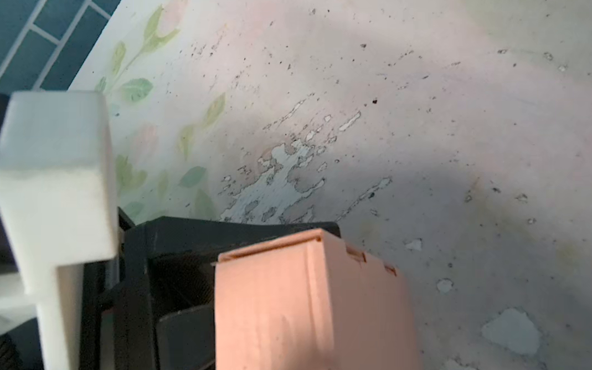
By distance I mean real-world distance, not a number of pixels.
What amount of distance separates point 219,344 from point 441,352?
0.384 ft

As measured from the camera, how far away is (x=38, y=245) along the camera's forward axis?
0.081m

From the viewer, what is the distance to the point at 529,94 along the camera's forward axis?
19.6 centimetres

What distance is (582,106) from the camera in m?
0.184

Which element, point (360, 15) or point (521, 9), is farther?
point (360, 15)

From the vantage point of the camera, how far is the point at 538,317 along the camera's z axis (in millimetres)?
169

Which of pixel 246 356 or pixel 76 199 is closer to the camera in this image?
pixel 76 199

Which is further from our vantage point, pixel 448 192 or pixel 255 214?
pixel 255 214

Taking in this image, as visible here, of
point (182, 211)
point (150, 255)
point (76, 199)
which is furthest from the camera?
point (182, 211)

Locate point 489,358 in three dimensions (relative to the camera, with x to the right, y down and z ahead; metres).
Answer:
(0.086, 0.073, 0.173)

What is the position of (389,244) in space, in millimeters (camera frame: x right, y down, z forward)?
(51, 31, 208)

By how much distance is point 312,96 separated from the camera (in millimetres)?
261

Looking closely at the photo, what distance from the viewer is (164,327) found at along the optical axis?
0.124 meters

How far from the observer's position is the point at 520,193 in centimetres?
18.5

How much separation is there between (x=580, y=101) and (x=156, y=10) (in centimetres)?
37.9

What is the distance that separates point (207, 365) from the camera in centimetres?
12.0

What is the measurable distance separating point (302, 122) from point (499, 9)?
0.130 m

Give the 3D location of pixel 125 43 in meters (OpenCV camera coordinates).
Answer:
(-0.190, -0.146, 0.408)

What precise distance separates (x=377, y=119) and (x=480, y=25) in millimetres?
74

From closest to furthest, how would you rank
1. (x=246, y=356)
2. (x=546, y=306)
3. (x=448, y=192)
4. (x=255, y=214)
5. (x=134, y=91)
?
1. (x=246, y=356)
2. (x=546, y=306)
3. (x=448, y=192)
4. (x=255, y=214)
5. (x=134, y=91)

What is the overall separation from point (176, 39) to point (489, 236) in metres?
0.314

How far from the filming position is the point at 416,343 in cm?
18.0

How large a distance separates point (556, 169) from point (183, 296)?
0.587 ft
